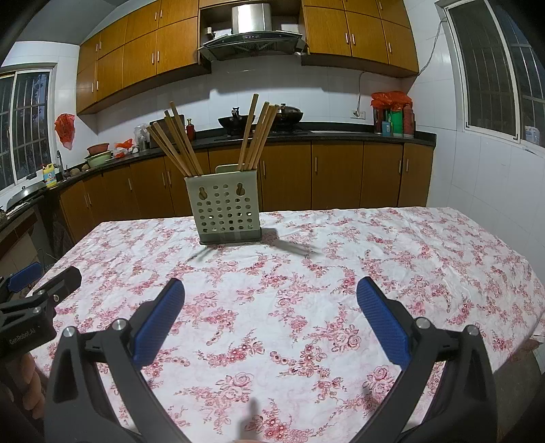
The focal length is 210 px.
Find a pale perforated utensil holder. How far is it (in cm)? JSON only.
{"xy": [224, 202], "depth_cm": 38.5}
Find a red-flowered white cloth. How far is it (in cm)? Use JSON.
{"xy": [271, 351], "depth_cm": 20.5}
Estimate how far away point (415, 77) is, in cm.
134.8
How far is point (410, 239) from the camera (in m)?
0.388
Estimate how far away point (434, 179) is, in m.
1.471
